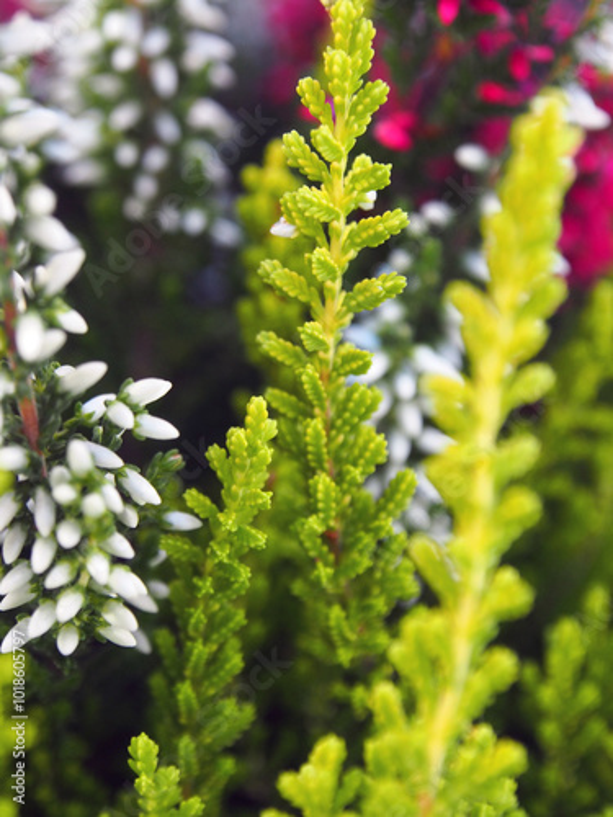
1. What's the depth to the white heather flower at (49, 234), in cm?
13.0 cm
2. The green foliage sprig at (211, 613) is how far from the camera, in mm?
137 mm
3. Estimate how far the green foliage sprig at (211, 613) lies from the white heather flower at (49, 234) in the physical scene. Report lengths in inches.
1.7 in
